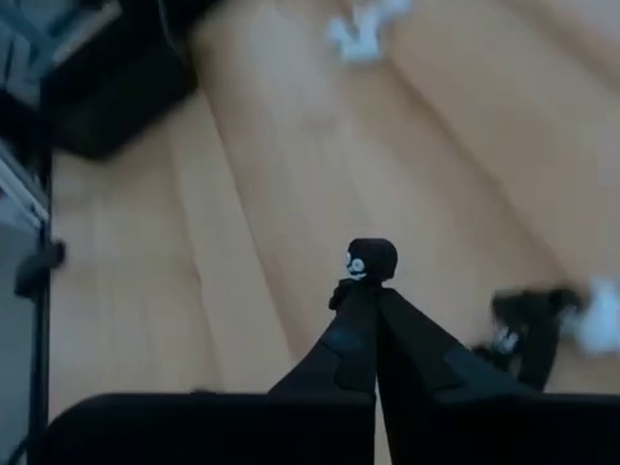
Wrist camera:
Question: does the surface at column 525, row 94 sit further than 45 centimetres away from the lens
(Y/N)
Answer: N

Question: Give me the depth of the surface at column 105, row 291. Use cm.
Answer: It's 32.4 centimetres away.

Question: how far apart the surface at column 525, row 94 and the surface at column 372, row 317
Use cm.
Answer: That's roughly 19.0 centimetres.

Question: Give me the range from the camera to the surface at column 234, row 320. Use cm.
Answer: It's 25.3 centimetres away.

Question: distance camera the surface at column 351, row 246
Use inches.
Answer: That's 4.4 inches.

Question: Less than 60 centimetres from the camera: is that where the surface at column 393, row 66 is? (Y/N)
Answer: Y

